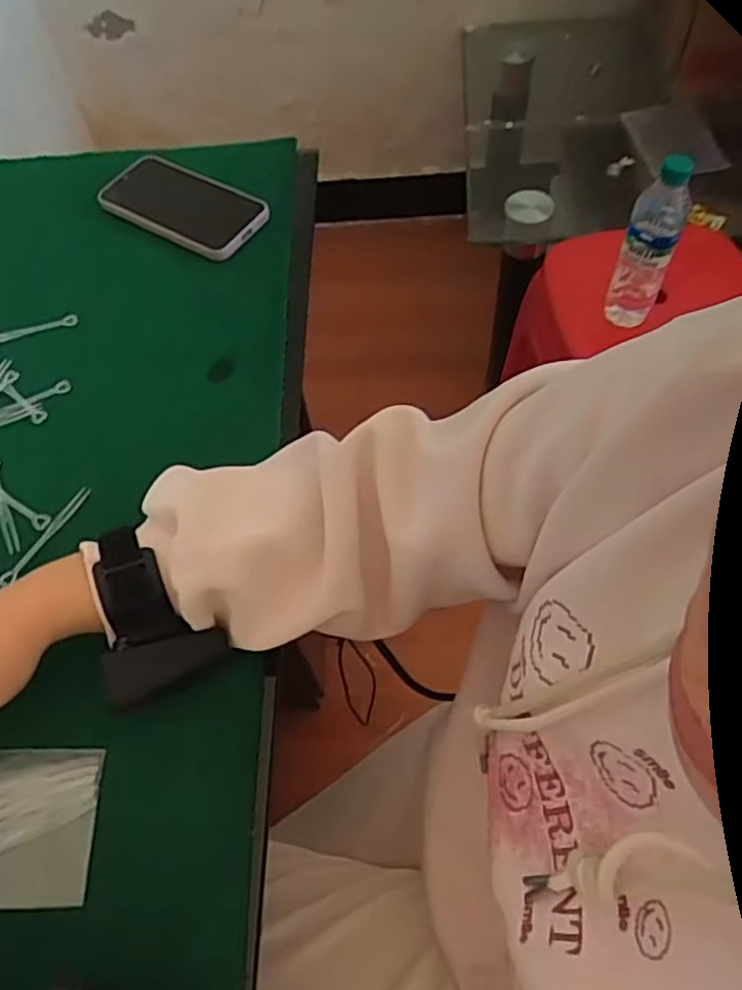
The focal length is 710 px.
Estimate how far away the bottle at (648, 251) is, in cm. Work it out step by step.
Edge pixels: (684, 154), (616, 327)
Actual size across the view: about 22.9 cm
Size in pixels = sqrt((684 - 616)^2 + (327 - 154)^2) = 186 px
Depth = focal length * actual size / size in pixels = 710 * 22.9 / 186 = 87.4 cm
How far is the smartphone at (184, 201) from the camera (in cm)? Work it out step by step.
Edge pixels: (116, 175), (252, 237)
Actual size across the view: about 14.1 cm
Size in pixels = sqrt((252 - 116)^2 + (237 - 175)^2) = 149 px
Depth = focal length * actual size / size in pixels = 710 * 14.1 / 149 = 67.2 cm
